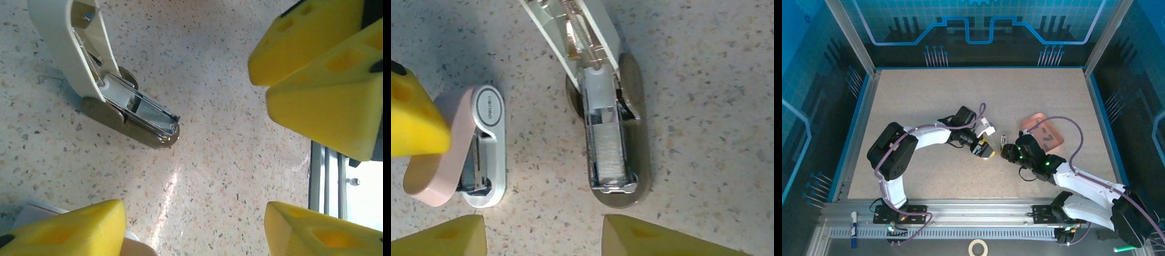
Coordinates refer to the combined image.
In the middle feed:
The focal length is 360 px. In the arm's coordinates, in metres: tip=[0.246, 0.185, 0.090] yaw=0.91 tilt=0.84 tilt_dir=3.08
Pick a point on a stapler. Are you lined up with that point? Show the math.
Stapler: at (610, 133)
Going straight down, the gripper lands at: (634, 209)
Offset right in the image ≈ -0.005 m
Offset up in the image ≈ 0.031 m
Image right, in the arm's axes = (cos(yaw), sin(yaw)) = (cos(0.91), sin(0.91)) = (0.614, 0.790)
Image up, in the arm's axes = (-sin(yaw), cos(yaw)) = (-0.790, 0.614)
Move = offset right × image right + offset up × image up = -0.005 × (0.614, 0.790) + 0.031 × (-0.790, 0.614) = (-0.028, 0.015) m
Goal = tip + move = (0.246, 0.185) + (-0.028, 0.015) = (0.218, 0.200) m
Distance to move = √((-0.028)² + 0.015²) = 0.032 m
Lined up (within 0.02 m)? 0.032 ≥ 0.02, so no
